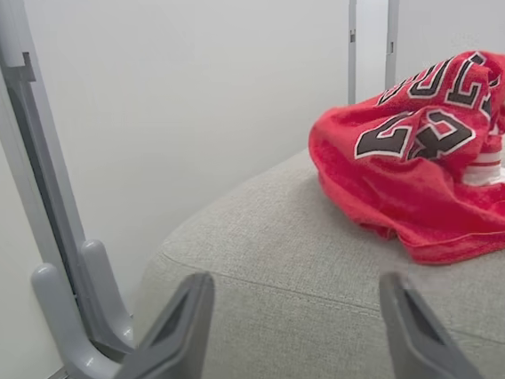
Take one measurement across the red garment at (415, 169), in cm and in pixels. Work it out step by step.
Real size ~ 14.4 cm
Opposite edges: (327, 195), (501, 145)
Size in the image = sqrt((501 - 327)**2 + (195 - 145)**2) = 181 px
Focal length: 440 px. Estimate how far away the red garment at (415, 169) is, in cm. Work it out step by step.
Distance = focal length * real size / size in the image = 440 * 14.4 / 181 = 35.0 cm
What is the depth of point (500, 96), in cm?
34.3
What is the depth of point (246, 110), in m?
0.94
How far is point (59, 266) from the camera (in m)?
0.60
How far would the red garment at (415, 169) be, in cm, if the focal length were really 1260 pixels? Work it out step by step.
Distance = focal length * real size / size in the image = 1260 * 14.4 / 181 = 100.2 cm
